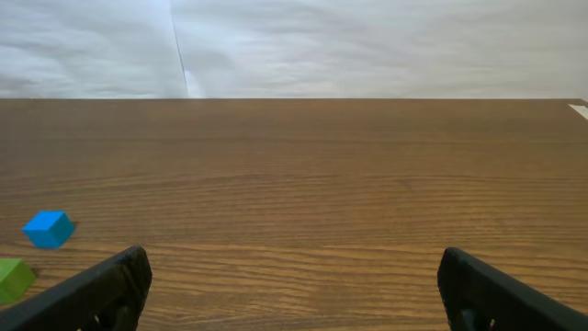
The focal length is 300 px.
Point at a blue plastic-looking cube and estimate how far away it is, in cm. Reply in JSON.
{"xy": [50, 228], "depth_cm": 29.6}
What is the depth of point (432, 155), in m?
0.437
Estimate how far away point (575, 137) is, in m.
0.475
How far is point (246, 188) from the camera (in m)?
0.381
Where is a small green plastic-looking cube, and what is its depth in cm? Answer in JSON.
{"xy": [16, 276], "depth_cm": 25.5}
